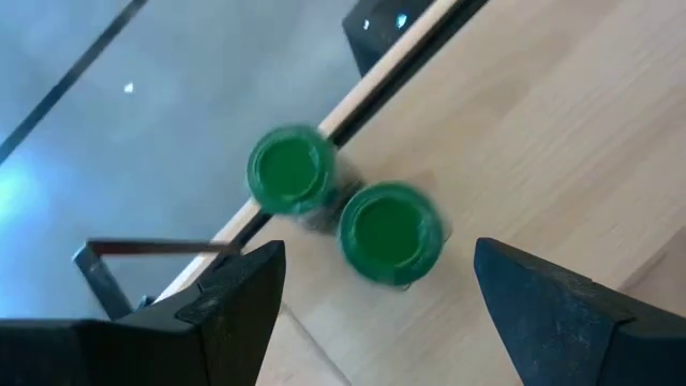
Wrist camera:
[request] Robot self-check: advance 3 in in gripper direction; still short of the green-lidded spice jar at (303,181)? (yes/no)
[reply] no
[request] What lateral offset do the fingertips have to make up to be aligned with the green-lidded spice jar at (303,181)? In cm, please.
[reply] left: 2.9
